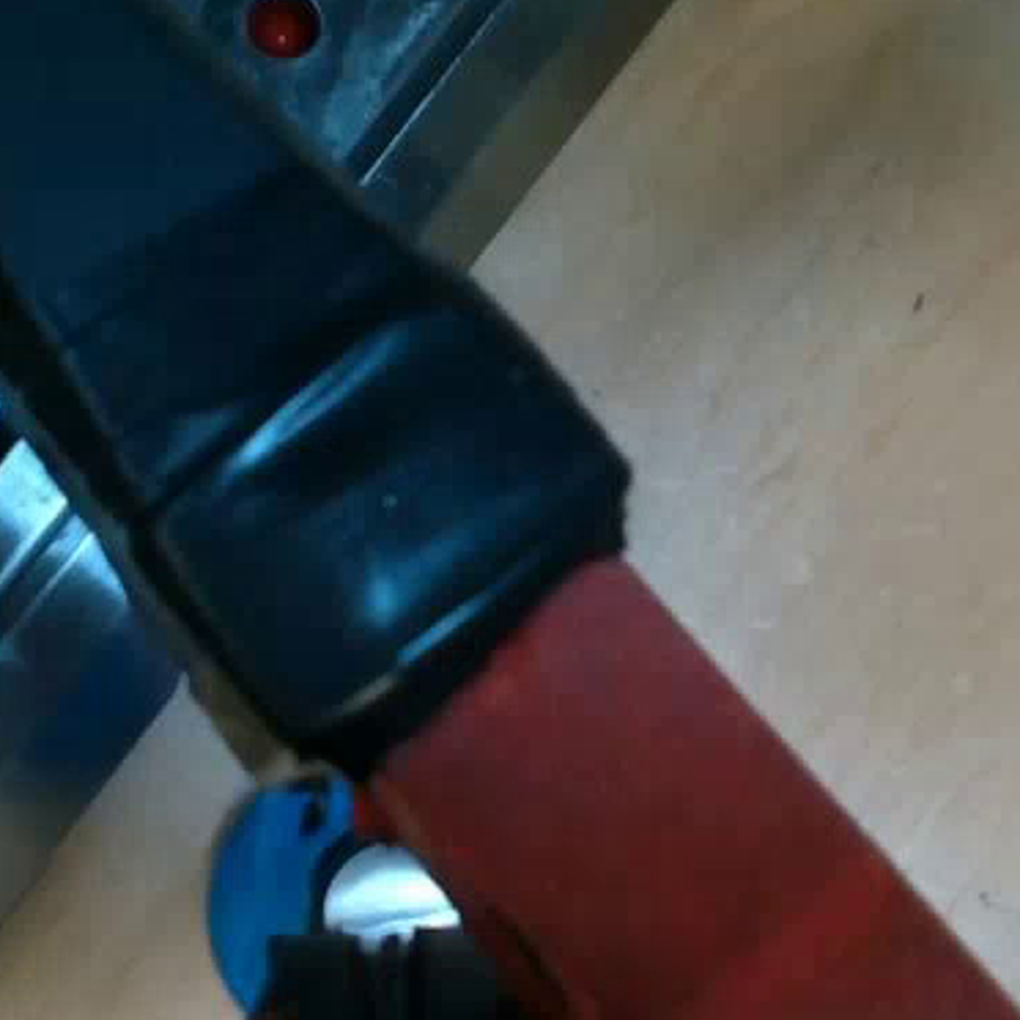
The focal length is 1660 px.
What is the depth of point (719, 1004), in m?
0.10
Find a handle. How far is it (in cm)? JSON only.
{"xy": [346, 492], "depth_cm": 9.3}
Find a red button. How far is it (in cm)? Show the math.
Pixel: (283, 17)
Opposite edges: (245, 23), (319, 23)
Apparent size = 319 − 245 = 74 px
Actual size ≈ 1.1 cm
Depth = focal length × actual size ÷ apparent size = 1660 × 1.1 ÷ 74 = 24.7 cm
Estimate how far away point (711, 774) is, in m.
0.10
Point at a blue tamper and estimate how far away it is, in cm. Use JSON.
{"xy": [272, 878], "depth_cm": 25.9}
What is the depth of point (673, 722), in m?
0.10
